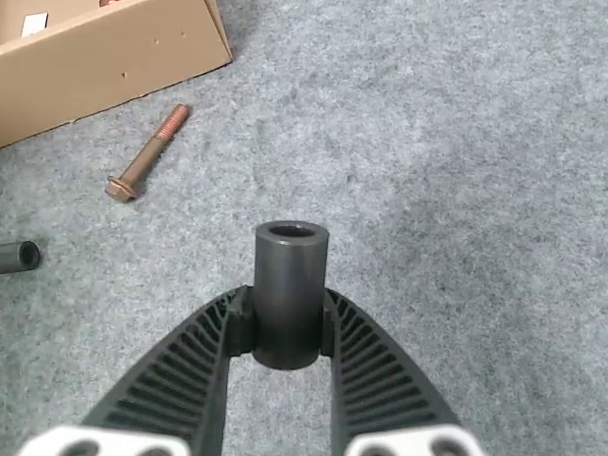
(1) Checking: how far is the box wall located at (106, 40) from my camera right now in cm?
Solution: 26.0
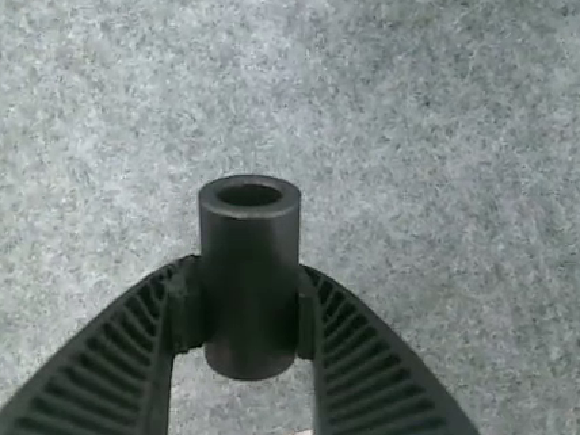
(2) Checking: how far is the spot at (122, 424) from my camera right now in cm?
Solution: 8.9
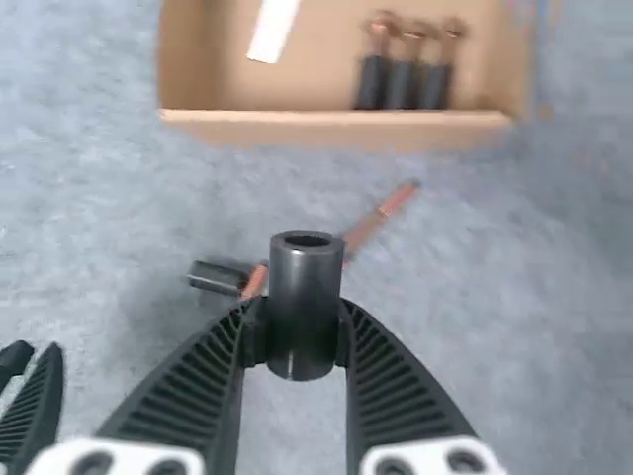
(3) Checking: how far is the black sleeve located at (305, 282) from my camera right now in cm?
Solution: 11.4
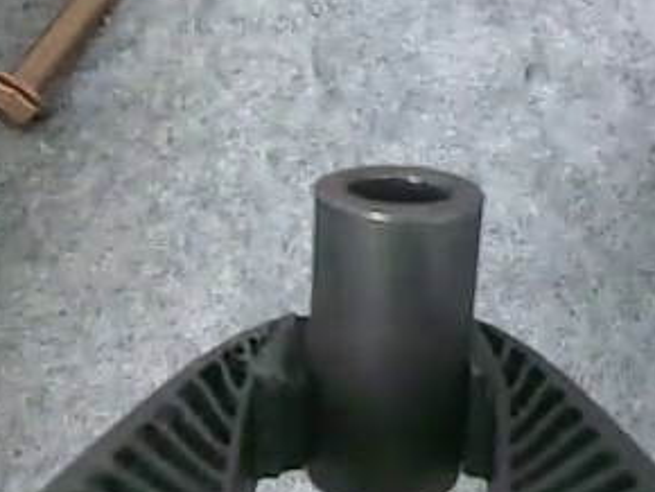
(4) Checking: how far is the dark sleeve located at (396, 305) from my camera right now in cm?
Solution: 11.4
